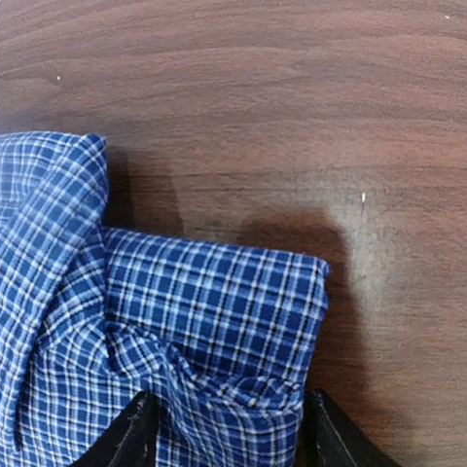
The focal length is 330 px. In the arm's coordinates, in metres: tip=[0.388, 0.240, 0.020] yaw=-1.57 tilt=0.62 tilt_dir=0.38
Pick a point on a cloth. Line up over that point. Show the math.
Cloth: at (57, 315)
Going straight down, the gripper lands at: (231, 408)
Offset right in the image ≈ -0.046 m
Offset up in the image ≈ 0.029 m
Image right, in the arm's axes = (cos(yaw), sin(yaw)) = (cos(-1.57), sin(-1.57)) = (0.001, -1.000)
Image up, in the arm's axes = (-sin(yaw), cos(yaw)) = (1.000, 0.001)
Move = offset right * image right + offset up * image up = -0.046 * (0.001, -1.000) + 0.029 * (1.000, 0.001) = (0.029, 0.046) m
Target = tip + move = (0.388, 0.240) + (0.029, 0.046) = (0.417, 0.286) m
Distance to move = sqrt(0.029^2 + 0.046^2) = 0.054 m
Lined up before moving (within 0.02 m)? 0.054 >= 0.02, so no
